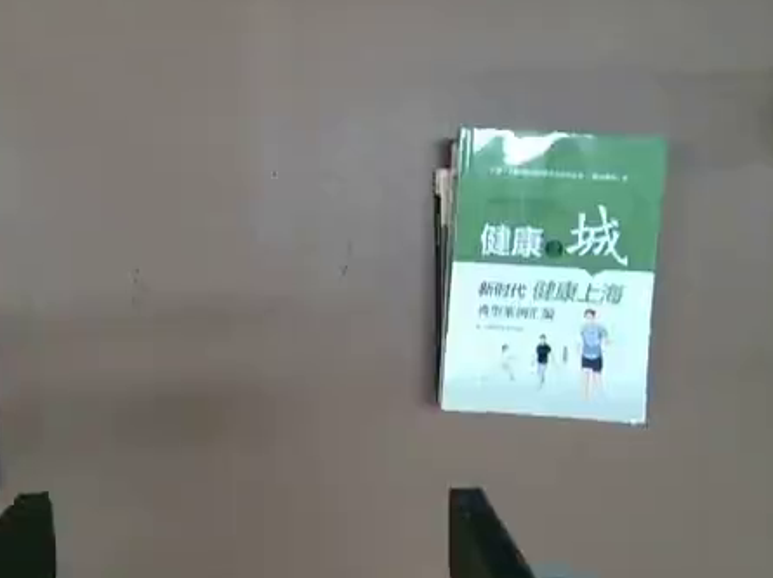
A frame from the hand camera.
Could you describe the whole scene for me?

The camera looks down on a mostly bare, brownish-grey surface with a few small dark marks. Toward the right is a stack of books, and the top one has a green-and-white cover with Chinese characters and cartoon figures. Two dark gripper tips poke in from the bottom edge, and light reflects off the top of the glossy cover.

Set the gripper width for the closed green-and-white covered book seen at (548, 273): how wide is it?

Best guess: 180mm.

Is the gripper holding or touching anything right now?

No, nothing.

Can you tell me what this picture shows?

A small stack of books, topped by a green-and-white one with Chinese writing, sits on a plain brownish-grey surface with dark gripper tips visible at the bottom edge.

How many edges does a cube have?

A cube has 12 edges.

